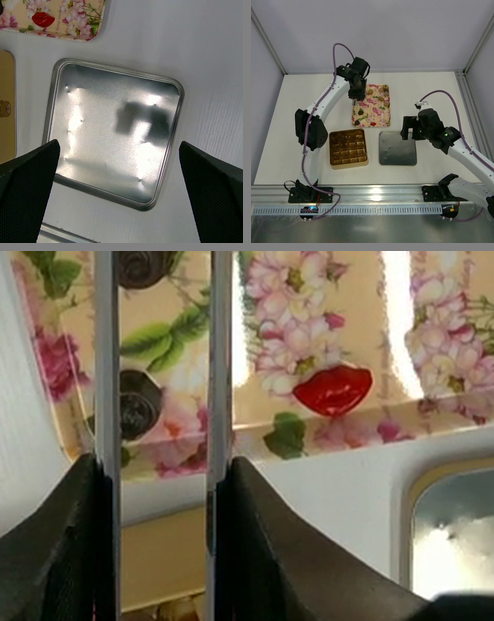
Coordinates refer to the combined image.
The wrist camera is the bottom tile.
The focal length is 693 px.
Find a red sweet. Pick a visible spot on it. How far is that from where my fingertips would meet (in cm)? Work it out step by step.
Where the fingertips would meet: pixel (163, 472), depth ≈ 14.9 cm
Red sweet: pixel (333, 388), depth ≈ 29.0 cm
Ahead = object depth − fingertip depth = 29.0 − 14.9 = 14.1 cm
Right of the fingertips ≈ 6.8 cm
Down from the fingertips ≈ -1.8 cm
Straight-line distance = √(ahead² + right² + down²) = √(14.1² + 6.8² + (-1.8)²) = 15.8 cm
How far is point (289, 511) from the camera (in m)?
0.109
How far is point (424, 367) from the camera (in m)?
0.297
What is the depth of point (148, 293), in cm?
27.7
